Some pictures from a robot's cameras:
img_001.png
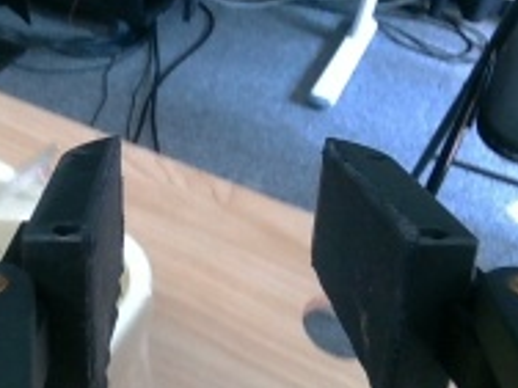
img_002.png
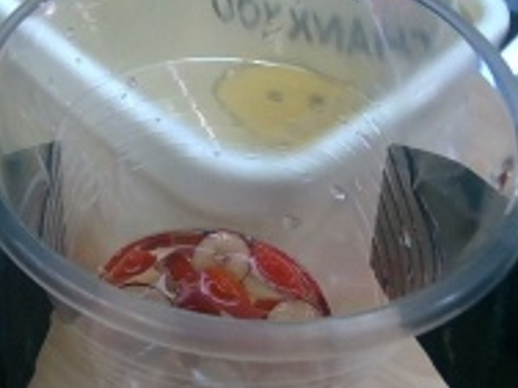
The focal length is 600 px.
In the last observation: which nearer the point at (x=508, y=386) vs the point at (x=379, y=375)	point at (x=508, y=386)
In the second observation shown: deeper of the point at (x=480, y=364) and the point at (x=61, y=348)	point at (x=61, y=348)
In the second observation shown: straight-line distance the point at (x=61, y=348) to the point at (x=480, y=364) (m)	0.22
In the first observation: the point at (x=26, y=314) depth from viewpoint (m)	0.06
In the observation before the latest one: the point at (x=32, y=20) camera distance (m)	1.59
